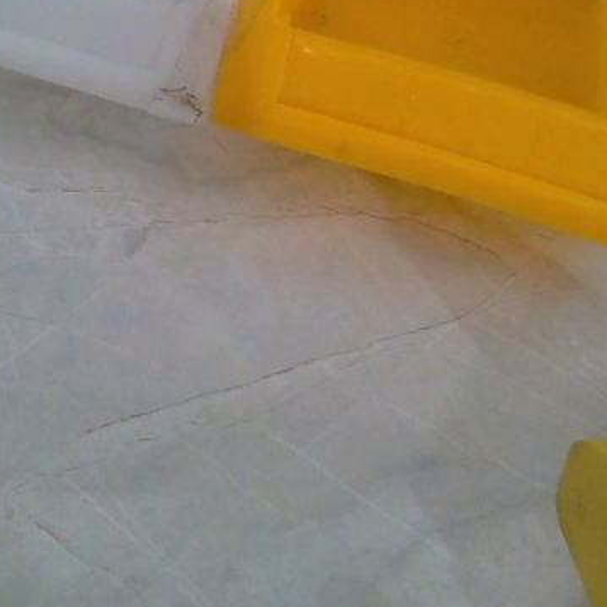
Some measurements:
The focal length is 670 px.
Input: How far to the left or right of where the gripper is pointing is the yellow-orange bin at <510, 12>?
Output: Right by 4.2in
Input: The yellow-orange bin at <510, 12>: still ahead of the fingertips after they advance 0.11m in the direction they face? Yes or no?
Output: Yes
